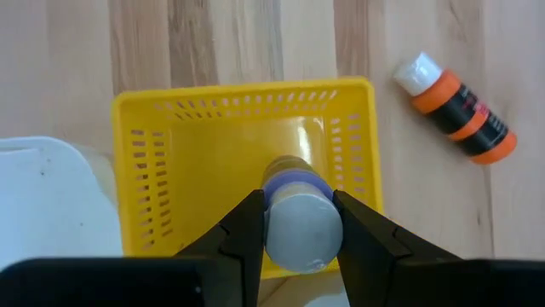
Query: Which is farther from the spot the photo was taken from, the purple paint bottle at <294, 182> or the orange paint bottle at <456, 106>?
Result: orange paint bottle
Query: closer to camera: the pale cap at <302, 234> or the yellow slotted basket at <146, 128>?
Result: pale cap
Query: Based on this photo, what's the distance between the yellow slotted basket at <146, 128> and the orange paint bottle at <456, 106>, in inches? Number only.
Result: 8.6
